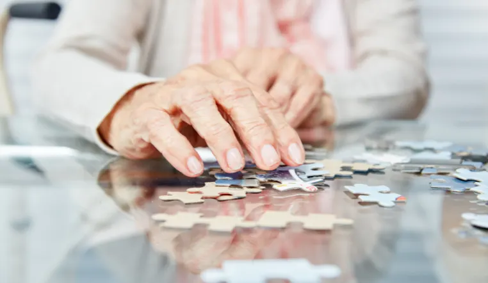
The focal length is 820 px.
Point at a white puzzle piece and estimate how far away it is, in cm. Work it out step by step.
Pixel: (376, 194)
Edge pixels: (345, 187), (405, 201)
Size in pixels = √((405 − 345)² + (201 − 187)²) = 62 px
Actual size ≈ 2.6 cm
Distance = focal length × actual size / size in pixels = 820 × 2.6 / 62 = 34.4 cm
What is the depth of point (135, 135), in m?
0.419
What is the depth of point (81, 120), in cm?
48.2
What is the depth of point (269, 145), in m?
0.383
